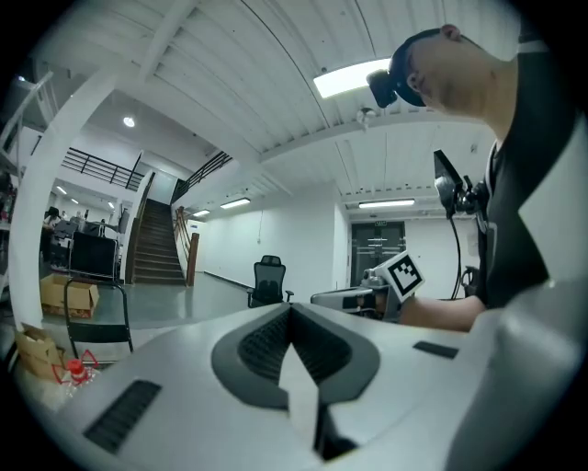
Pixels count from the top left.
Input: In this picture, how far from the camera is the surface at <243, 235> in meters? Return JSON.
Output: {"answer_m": 3.89}
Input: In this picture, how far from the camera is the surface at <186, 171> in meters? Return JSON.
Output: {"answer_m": 6.23}
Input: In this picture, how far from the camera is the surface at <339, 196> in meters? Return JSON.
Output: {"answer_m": 3.16}
